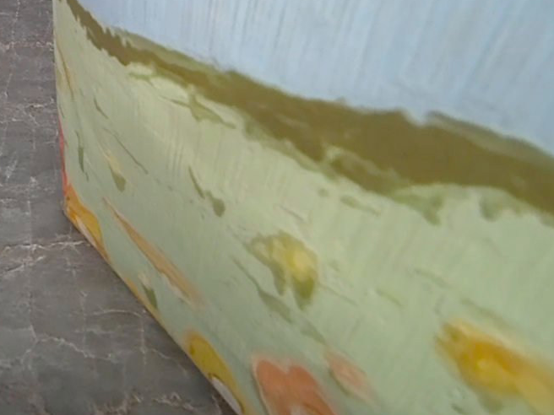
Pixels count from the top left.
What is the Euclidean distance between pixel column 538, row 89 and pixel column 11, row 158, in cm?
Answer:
Around 23.0 cm.
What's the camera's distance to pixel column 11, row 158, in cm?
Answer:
I'd say 25.5 cm.
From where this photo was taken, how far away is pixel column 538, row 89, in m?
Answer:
Maybe 0.087 m.
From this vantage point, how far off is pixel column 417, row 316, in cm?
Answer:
Roughly 11.8 cm from the viewpoint.
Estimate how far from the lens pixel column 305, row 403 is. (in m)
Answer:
0.153 m from the camera.
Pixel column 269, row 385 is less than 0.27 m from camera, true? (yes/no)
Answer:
Yes.
